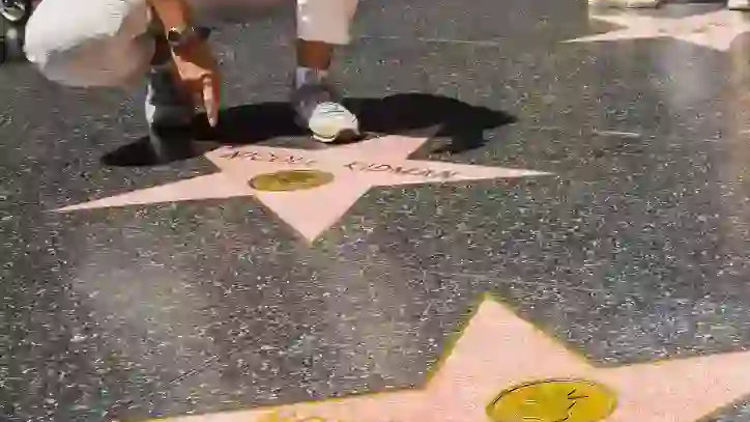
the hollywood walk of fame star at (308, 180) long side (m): 0.85
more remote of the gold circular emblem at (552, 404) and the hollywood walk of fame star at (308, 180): hollywood walk of fame star
